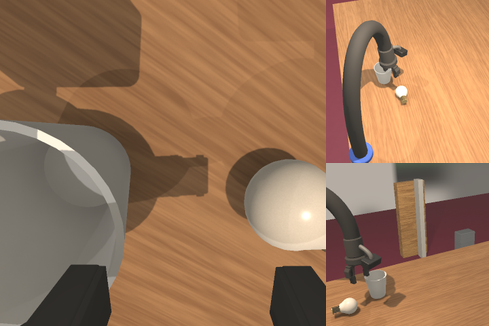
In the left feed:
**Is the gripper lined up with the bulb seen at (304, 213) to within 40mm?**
Nope.

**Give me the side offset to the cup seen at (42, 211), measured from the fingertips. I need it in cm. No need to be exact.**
Left: 9cm.

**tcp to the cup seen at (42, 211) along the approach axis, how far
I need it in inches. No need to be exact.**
3in.

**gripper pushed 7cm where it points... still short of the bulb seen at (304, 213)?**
Nope.

